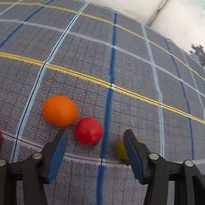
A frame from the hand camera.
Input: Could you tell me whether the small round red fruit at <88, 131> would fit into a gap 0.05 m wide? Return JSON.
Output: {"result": true}
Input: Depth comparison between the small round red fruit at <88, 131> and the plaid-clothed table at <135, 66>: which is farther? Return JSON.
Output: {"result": "plaid-clothed table"}
